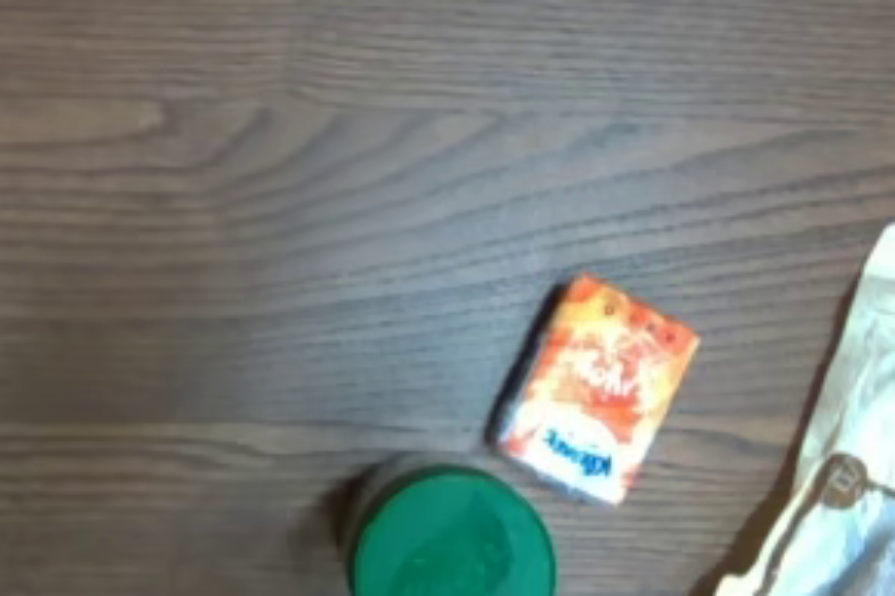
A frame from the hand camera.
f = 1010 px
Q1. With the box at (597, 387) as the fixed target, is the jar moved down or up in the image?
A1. Up.

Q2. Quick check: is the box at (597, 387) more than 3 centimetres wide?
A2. Yes.

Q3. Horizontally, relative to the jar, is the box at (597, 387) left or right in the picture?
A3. Right.

